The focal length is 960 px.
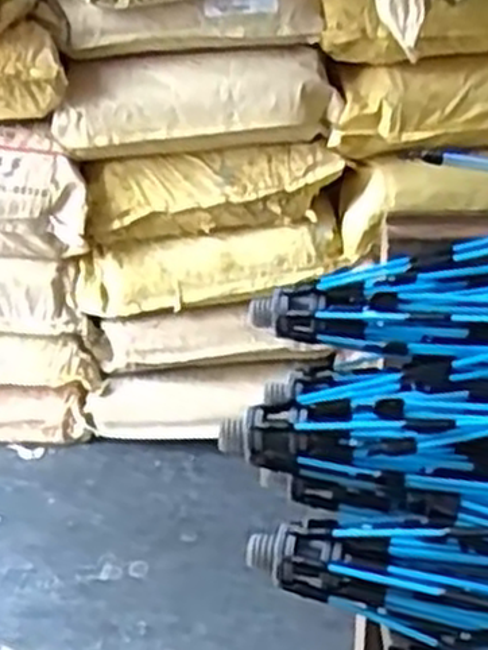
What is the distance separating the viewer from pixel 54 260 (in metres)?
1.45

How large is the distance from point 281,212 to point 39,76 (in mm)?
399

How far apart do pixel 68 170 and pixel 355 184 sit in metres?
0.43

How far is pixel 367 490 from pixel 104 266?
43.76 inches

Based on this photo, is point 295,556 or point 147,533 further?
point 147,533

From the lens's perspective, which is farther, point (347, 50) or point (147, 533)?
point (147, 533)

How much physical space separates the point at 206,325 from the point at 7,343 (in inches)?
12.42

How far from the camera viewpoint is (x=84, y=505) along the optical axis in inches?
59.03

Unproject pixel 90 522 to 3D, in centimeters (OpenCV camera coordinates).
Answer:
(-23.1, 29.6, 147.7)

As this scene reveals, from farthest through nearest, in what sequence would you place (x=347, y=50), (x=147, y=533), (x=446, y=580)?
(x=147, y=533), (x=347, y=50), (x=446, y=580)

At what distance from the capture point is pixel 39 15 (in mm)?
1295

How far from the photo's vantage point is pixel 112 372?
1535mm

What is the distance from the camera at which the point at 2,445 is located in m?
1.58

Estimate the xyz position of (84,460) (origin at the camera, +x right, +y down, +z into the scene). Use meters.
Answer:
(-0.257, 0.216, 1.573)

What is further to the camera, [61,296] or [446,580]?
[61,296]

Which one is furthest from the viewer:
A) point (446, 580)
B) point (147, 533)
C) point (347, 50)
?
point (147, 533)

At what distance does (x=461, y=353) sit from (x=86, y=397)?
3.906 feet

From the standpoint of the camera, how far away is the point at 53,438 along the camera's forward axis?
1.58 meters

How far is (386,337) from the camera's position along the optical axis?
43.2 cm

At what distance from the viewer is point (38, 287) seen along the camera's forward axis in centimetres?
147.2

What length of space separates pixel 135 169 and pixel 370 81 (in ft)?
1.19

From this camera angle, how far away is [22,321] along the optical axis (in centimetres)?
149.8

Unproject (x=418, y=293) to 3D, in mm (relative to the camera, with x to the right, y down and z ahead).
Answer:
(78, -15, 429)
